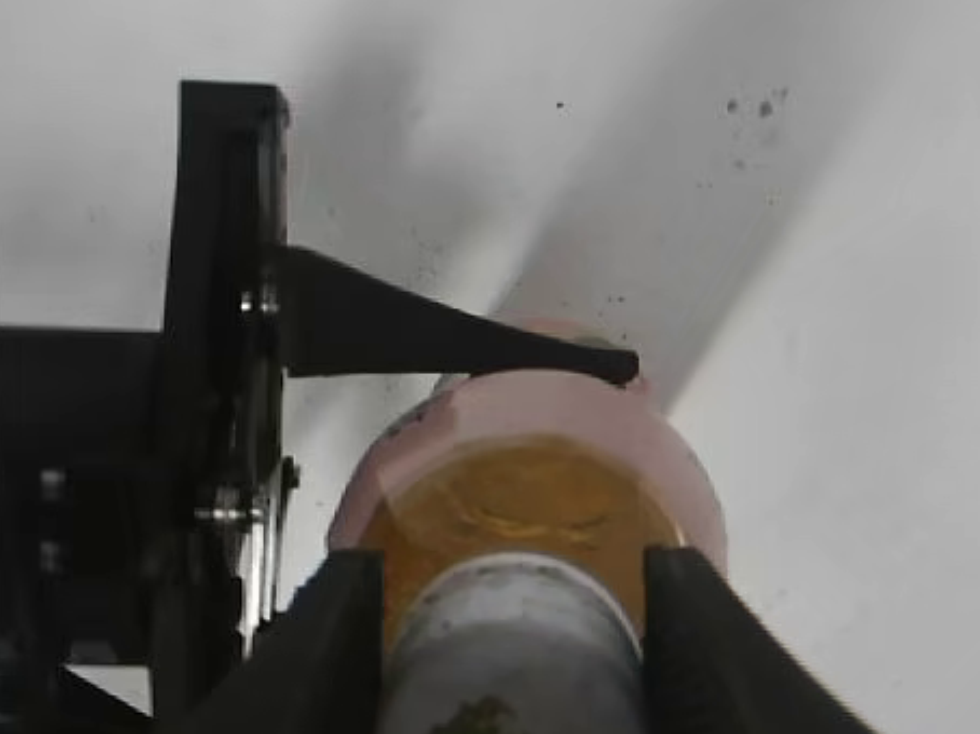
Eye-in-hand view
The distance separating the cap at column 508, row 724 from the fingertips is 1.6 centimeters.
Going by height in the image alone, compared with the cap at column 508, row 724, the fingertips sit higher.
